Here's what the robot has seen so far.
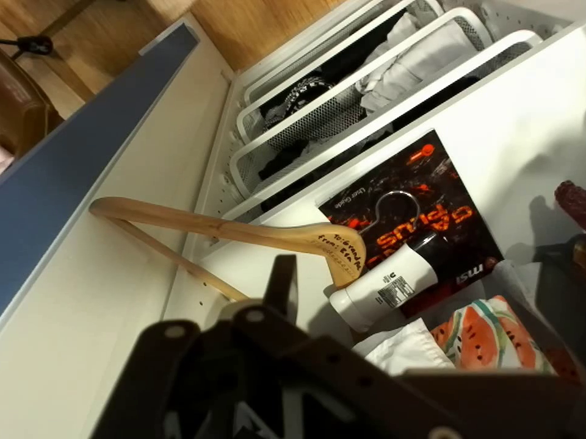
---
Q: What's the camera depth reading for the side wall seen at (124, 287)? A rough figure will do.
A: 441 mm.
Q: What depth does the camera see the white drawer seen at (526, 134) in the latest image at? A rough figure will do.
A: 440 mm.
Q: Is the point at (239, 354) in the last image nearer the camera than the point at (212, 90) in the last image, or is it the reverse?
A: The point at (239, 354) in the last image.
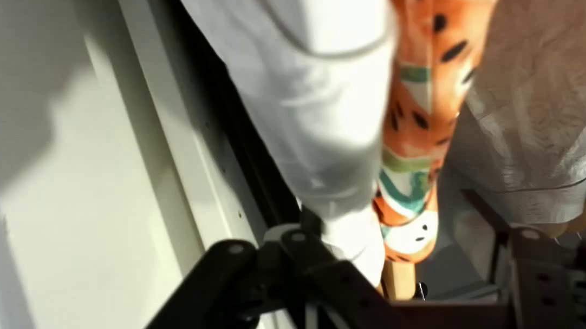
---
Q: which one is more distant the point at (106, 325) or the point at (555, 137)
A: The point at (555, 137).
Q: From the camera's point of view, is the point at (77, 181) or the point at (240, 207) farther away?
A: The point at (240, 207).
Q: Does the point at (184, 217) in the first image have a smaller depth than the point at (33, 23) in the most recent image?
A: No.
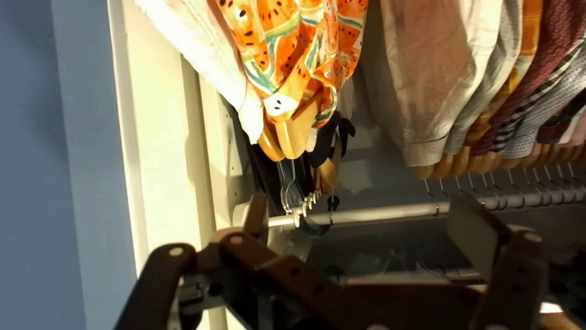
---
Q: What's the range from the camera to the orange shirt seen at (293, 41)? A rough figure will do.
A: 359 mm.
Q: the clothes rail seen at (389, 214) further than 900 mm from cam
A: No.
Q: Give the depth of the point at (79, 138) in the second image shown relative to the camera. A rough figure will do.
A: 189 mm.
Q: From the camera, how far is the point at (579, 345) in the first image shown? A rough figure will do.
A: 126 mm.
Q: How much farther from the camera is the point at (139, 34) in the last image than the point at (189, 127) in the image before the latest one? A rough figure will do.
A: 52 mm.
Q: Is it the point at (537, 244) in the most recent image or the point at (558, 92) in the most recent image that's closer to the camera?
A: The point at (537, 244) in the most recent image.
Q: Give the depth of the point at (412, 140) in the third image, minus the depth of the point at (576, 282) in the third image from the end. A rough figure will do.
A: 489 mm.
